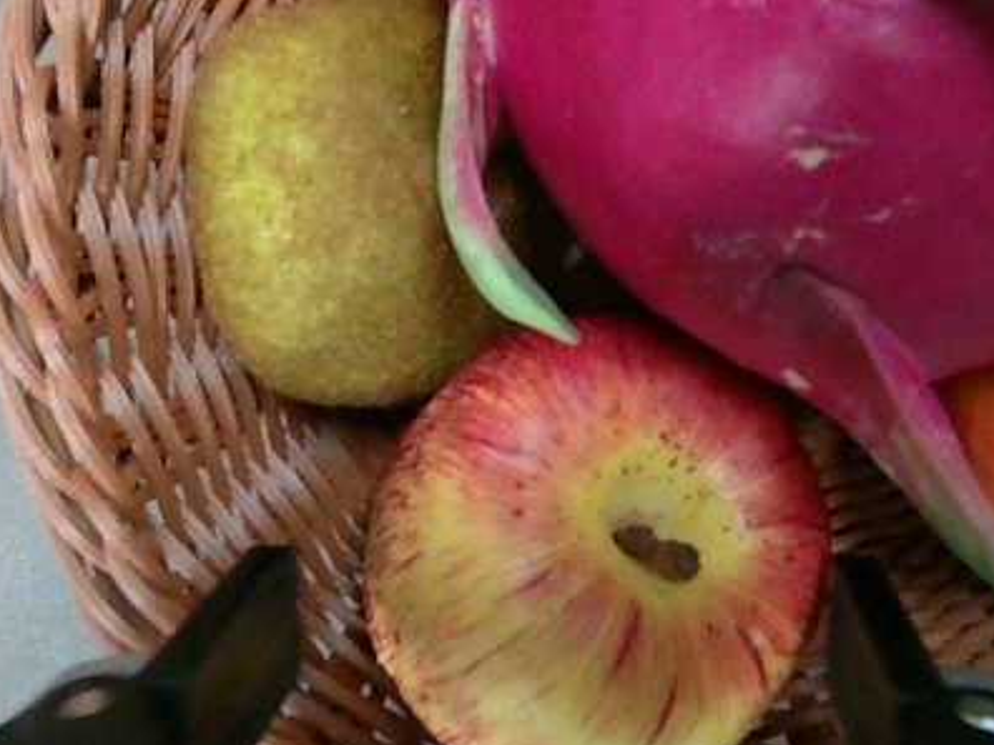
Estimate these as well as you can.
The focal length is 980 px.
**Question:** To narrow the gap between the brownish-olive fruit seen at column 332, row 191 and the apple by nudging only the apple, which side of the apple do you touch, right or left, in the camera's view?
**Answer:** Right

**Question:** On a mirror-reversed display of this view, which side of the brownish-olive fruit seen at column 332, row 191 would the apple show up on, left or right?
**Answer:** Left

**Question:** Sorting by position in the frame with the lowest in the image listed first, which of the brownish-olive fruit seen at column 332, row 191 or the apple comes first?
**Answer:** The apple

